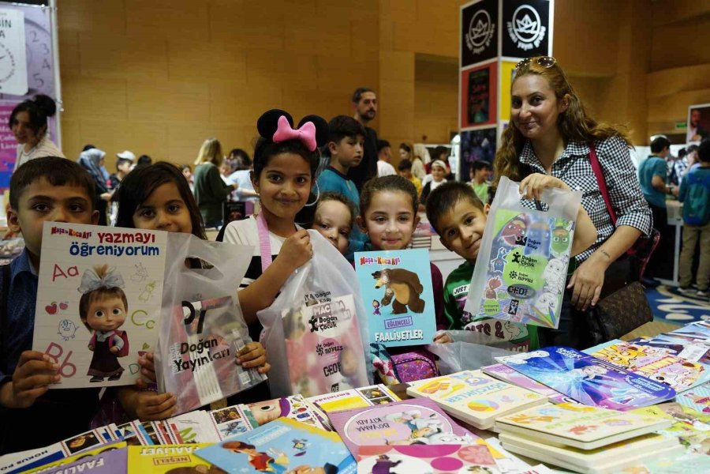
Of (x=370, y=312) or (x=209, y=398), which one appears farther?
(x=370, y=312)

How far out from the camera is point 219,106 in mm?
8344

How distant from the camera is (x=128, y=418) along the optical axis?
3.81 ft

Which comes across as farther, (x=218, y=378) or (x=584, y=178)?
(x=584, y=178)

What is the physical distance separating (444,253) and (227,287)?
245cm

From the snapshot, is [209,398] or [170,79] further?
[170,79]

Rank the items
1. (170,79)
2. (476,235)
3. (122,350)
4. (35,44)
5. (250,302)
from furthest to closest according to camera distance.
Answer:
1. (170,79)
2. (35,44)
3. (476,235)
4. (250,302)
5. (122,350)

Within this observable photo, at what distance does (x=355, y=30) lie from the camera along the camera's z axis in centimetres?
920

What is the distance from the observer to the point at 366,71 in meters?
9.32

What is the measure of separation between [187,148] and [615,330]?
784 centimetres

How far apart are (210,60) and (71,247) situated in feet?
26.5

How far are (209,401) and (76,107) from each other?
7.95 m

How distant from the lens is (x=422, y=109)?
37.7 feet

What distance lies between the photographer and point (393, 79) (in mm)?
9258

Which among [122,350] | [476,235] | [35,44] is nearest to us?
[122,350]

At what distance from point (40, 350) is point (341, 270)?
699 mm

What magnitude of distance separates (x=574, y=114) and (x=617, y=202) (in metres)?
0.35

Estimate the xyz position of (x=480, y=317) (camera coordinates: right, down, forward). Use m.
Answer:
(0.39, 0.25, 1.54)

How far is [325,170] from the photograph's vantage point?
3.01 metres

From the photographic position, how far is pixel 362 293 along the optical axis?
4.66 feet

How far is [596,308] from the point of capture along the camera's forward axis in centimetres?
160

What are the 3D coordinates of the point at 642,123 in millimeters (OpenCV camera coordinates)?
(7095, -2793, 12062)

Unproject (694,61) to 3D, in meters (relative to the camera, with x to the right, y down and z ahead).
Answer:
(7.95, -4.11, 11.45)
